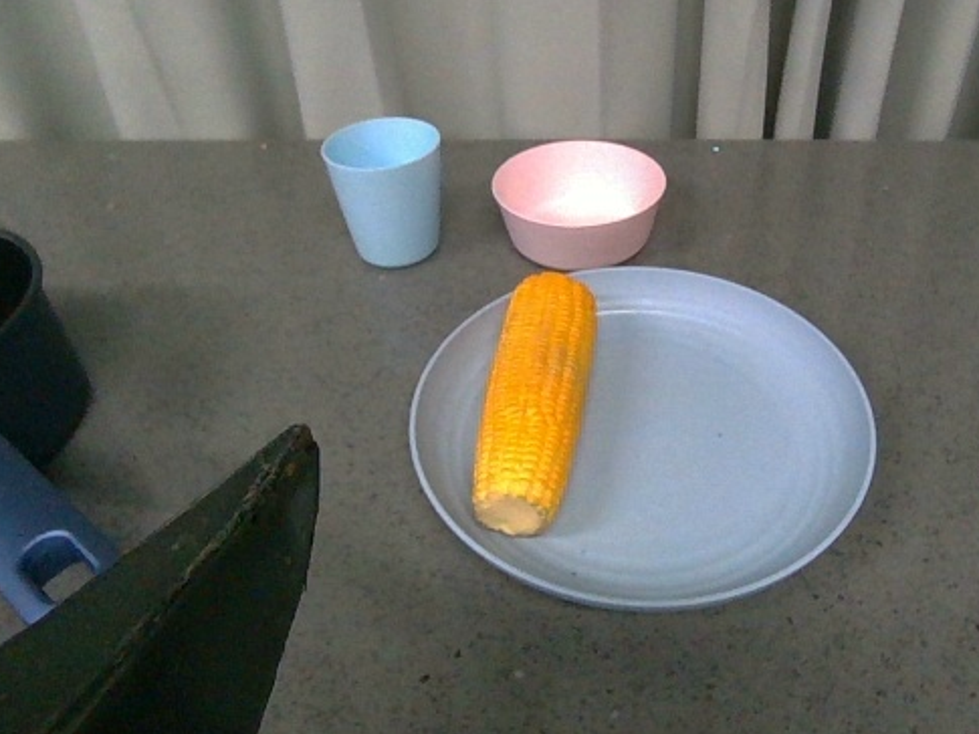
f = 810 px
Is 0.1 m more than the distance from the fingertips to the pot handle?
no

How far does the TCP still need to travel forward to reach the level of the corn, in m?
Around 0.218 m to go.

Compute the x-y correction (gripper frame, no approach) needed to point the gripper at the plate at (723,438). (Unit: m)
You'd move 0.063 m right and 0.212 m down.

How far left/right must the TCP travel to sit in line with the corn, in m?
Approximately 0.030 m left.

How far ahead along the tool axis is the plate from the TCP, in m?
Close to 0.234 m.

